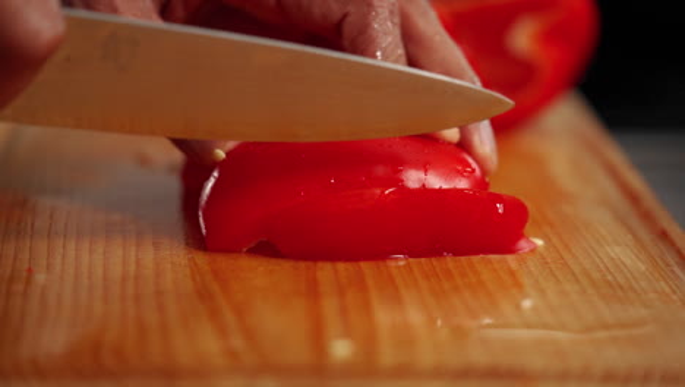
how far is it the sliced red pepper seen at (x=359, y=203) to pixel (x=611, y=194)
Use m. 0.104 m
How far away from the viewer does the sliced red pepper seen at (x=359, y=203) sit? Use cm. 34.3 cm or so.
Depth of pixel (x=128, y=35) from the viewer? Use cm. Approximately 31.0 cm.
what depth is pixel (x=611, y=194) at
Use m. It's about 0.410 m away.
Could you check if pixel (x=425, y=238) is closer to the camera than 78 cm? yep
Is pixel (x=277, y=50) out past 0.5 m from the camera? nope
